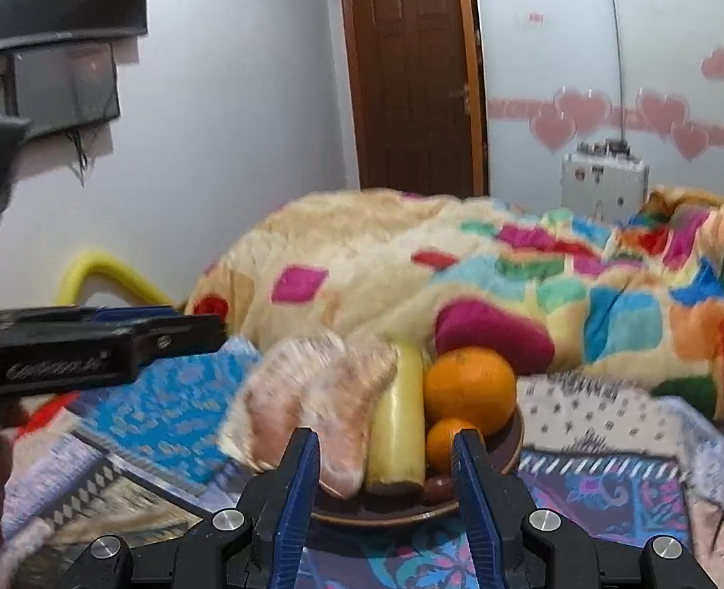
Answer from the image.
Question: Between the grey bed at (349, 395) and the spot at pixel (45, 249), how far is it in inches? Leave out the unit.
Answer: not in view

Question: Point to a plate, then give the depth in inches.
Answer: (505, 446), 9.6 inches

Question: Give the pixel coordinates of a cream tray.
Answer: not visible

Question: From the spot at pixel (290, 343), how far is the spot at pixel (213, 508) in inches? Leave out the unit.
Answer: 5.1

